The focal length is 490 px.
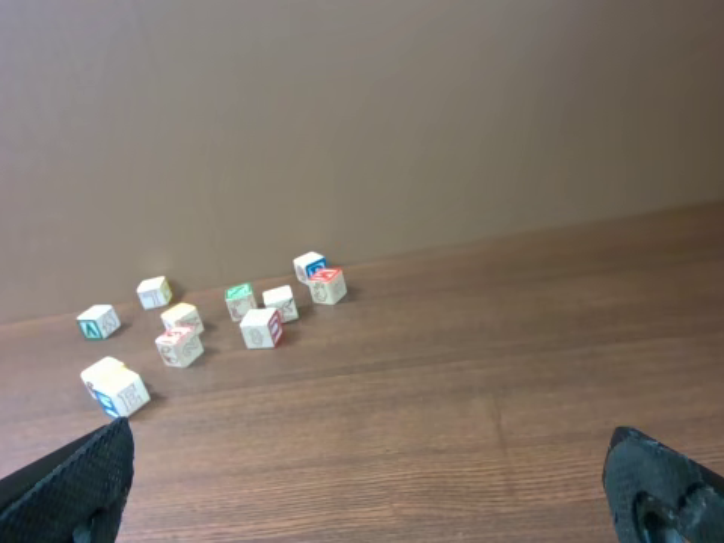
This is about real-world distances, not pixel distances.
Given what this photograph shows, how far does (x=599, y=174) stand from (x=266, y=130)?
0.41m

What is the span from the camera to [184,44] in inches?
20.90

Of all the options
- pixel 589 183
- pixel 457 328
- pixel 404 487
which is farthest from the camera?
pixel 589 183

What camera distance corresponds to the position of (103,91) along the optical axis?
0.55m

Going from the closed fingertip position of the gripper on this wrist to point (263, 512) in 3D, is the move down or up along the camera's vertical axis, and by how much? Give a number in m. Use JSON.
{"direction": "down", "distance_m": 0.121}

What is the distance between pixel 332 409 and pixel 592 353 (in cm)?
21.4

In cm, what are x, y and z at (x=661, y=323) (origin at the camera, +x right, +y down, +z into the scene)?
(25.4, 4.4, 40.8)

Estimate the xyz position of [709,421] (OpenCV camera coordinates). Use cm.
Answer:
(22.4, 9.7, 30.9)

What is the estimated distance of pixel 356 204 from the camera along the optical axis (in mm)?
610

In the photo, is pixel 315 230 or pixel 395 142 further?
pixel 315 230

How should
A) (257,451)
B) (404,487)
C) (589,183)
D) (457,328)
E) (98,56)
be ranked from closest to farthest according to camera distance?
1. (404,487)
2. (257,451)
3. (457,328)
4. (98,56)
5. (589,183)

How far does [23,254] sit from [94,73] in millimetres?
266

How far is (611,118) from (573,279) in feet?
0.69

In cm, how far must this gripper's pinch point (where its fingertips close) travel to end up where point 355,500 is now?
24.4

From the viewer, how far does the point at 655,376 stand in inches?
13.93

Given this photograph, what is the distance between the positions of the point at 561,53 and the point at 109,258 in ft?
1.99

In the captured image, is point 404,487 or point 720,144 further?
point 720,144

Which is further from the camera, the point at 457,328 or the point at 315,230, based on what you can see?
the point at 315,230

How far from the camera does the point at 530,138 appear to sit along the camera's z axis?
571mm

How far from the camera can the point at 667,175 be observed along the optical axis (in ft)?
1.93

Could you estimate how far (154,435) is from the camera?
410mm

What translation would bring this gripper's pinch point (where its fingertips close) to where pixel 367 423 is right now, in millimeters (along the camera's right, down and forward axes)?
(3, 81, 277)

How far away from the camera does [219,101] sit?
1.828ft

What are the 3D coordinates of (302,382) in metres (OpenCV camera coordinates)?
(-0.052, 0.098, 0.434)

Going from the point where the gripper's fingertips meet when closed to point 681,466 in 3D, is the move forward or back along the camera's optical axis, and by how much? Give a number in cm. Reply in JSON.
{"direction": "back", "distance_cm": 2.1}

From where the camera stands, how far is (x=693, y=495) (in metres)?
0.07

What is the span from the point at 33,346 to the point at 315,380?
0.41 m
